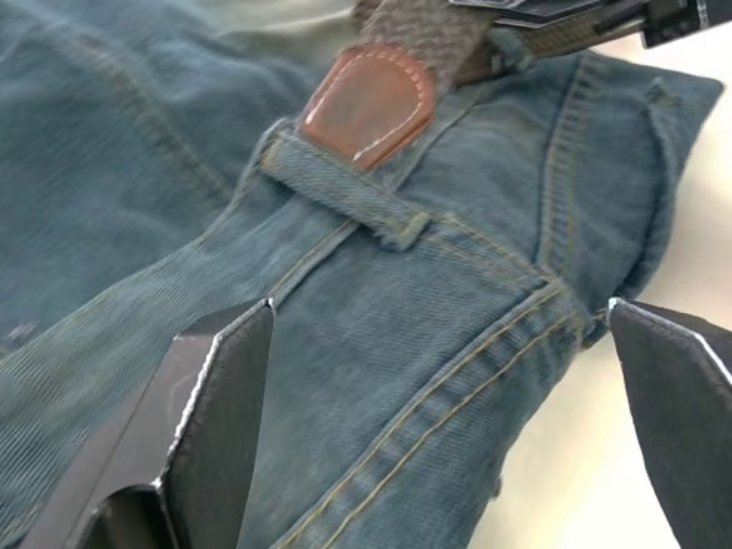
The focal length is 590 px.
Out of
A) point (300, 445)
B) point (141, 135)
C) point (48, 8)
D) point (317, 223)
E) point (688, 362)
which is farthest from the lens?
point (48, 8)

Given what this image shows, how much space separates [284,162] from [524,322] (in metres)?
0.079

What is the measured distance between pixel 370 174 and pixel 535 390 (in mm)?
74

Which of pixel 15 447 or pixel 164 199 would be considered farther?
pixel 164 199

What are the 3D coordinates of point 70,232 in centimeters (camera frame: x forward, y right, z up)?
(17.7, -8.7, 1.2)

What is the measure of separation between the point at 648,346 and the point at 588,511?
7.6cm

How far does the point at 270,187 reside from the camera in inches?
6.80

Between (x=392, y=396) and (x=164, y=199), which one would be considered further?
(x=164, y=199)

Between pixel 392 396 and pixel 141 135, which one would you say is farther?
pixel 141 135

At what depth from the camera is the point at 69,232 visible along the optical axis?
0.177 metres

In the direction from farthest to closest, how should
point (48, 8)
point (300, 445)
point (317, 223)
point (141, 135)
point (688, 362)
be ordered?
point (48, 8), point (141, 135), point (317, 223), point (300, 445), point (688, 362)

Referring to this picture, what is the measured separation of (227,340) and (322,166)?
0.300 feet

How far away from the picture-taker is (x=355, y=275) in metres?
0.155

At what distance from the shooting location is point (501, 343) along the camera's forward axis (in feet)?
0.461

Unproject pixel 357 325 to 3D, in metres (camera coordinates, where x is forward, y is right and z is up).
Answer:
(0.147, -0.002, -0.013)

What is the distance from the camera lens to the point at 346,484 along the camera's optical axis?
12.4 cm

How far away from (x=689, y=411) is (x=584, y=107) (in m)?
0.187

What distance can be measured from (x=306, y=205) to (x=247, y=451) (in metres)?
0.091

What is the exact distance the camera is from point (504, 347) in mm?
140

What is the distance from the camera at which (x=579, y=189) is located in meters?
0.201

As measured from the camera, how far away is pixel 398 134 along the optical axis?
0.546ft

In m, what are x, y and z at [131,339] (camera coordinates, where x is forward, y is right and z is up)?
(0.148, -0.058, -0.016)

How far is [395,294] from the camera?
0.152 meters
